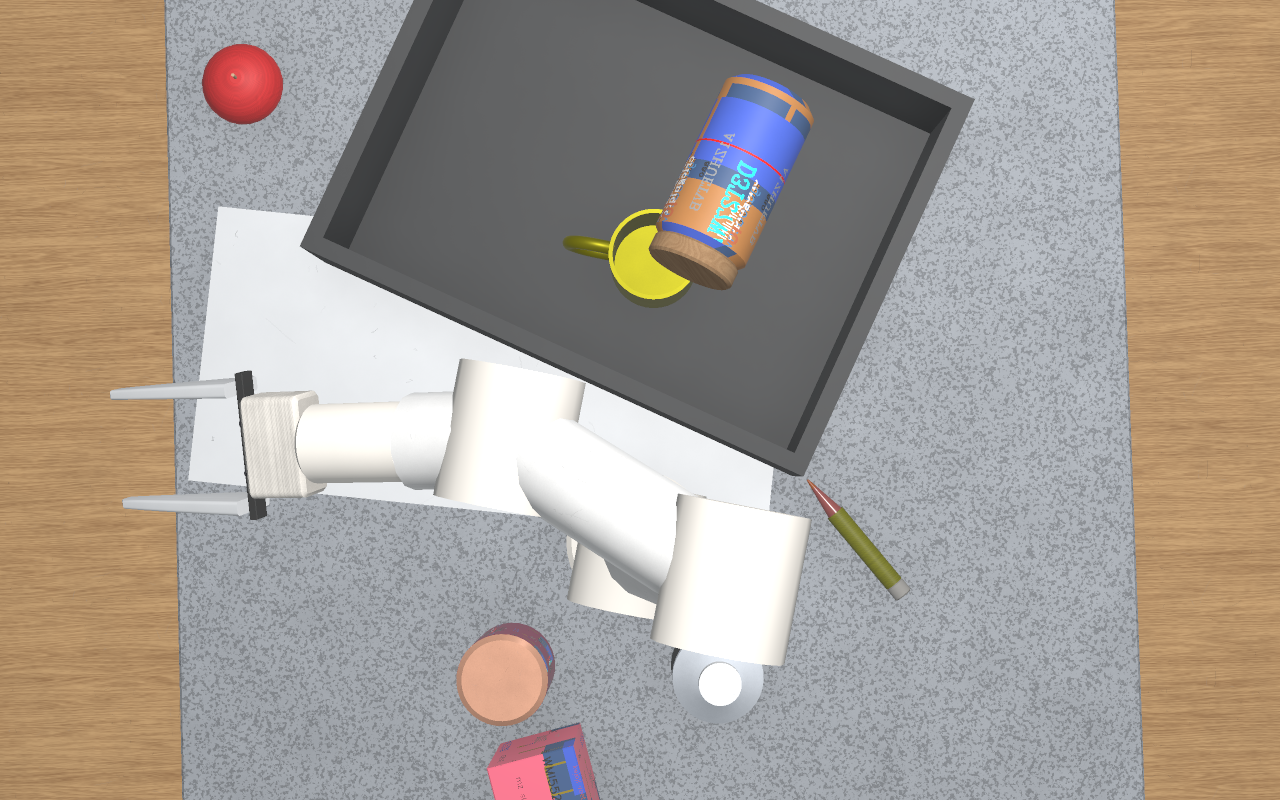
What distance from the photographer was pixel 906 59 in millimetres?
1650

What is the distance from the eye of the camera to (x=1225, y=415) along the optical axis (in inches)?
99.66

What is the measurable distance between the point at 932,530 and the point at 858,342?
0.196 metres

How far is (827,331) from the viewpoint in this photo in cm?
164.0

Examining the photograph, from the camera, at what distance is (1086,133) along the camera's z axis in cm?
164.7

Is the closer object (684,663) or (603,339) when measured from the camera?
(684,663)

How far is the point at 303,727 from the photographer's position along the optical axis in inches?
64.38

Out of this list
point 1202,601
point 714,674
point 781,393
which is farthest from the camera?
point 1202,601

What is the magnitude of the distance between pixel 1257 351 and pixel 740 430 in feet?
3.993

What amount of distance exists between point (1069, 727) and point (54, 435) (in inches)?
54.81

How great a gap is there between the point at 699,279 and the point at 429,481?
0.279 m

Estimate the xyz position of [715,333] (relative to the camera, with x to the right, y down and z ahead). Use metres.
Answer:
(0.059, -0.052, 1.640)

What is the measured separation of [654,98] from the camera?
164.6 cm

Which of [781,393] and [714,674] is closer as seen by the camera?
[714,674]

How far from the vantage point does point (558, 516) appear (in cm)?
131.7

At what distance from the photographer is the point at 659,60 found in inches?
64.85

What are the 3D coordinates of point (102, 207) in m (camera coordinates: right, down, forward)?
(-0.648, -0.232, 2.547)
